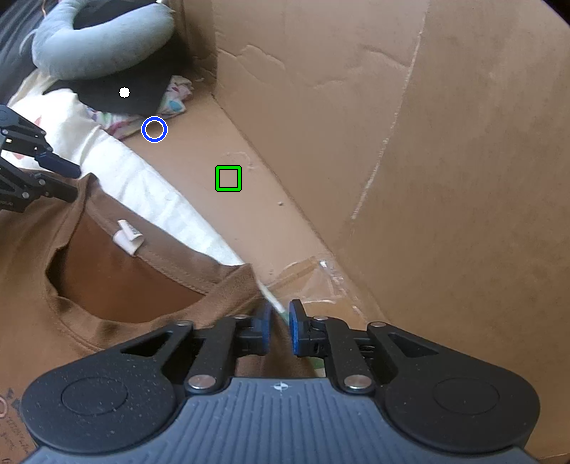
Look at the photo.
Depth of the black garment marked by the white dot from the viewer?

0.273 m

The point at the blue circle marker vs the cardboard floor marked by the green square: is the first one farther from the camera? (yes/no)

Yes

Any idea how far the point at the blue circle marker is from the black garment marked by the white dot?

0.077 m

